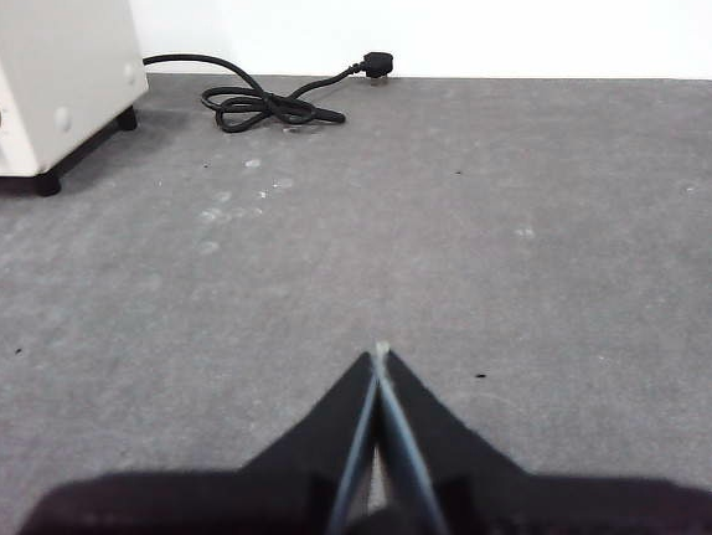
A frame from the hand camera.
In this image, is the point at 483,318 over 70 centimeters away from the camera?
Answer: No.
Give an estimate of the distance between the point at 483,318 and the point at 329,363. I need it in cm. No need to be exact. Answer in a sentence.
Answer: A straight line from the point at 483,318 to the point at 329,363 would be 9 centimeters long.
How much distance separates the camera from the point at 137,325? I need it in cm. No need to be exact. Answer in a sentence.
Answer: The distance from the camera to the point at 137,325 is 32 centimeters.
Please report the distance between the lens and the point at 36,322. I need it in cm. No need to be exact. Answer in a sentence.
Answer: The point at 36,322 appears at a camera distance of 33 centimeters.
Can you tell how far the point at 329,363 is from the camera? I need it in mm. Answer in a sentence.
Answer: Seen from the camera, the point at 329,363 lies at a depth of 297 millimeters.
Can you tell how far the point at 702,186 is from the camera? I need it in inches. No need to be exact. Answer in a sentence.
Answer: Looking through the camera, the point at 702,186 is about 18 inches away.
